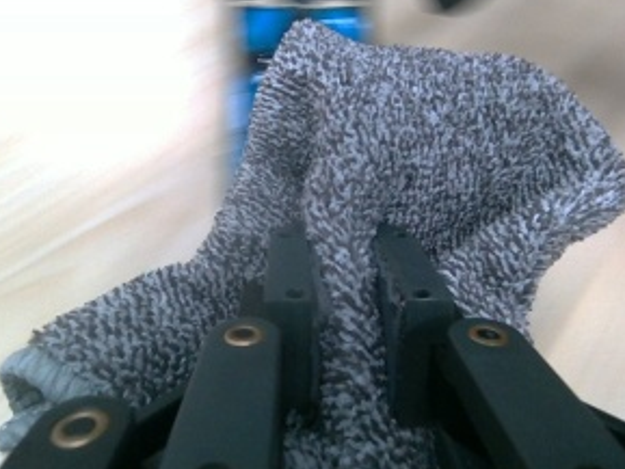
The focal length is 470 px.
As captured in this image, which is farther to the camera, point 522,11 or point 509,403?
point 522,11

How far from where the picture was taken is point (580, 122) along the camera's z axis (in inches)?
4.16

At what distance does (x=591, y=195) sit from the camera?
103mm

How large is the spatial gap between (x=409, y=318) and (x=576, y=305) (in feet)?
0.480

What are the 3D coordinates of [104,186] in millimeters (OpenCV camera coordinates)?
(-89, -20, 197)

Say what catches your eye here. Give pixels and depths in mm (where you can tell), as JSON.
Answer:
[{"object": "speckled grey cloth", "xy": [418, 167], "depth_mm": 100}, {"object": "blue-and-black packet", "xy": [251, 70]}]

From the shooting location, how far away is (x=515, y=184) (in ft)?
0.345

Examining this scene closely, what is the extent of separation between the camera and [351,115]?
0.099 metres

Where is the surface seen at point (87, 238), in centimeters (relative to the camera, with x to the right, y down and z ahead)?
(-9.0, 0.2, 18.4)

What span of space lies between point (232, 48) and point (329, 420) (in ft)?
0.714

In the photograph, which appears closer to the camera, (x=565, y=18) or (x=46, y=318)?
(x=46, y=318)

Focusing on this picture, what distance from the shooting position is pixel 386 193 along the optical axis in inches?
3.82

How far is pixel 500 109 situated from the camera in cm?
10.5

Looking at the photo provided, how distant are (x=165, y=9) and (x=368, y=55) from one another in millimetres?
198

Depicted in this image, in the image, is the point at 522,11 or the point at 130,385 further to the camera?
the point at 522,11

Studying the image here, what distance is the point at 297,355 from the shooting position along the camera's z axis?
2.99 inches

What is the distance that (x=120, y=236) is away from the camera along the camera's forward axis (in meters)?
0.185
